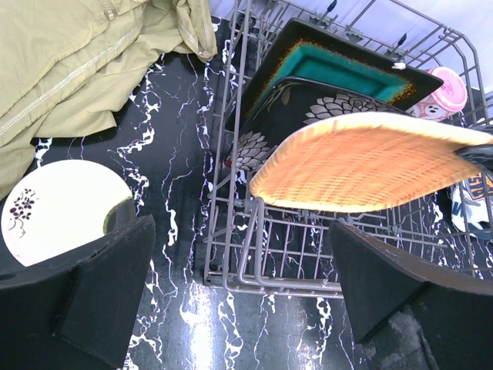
From the hand's current position, the dark floral plate near 296,102 is to the right.
Moving straight along its axis, the tool tip reaches the level of the rack near 267,252 after 149 mm.
The lateral correction needed for the rack near 267,252 is to the right.
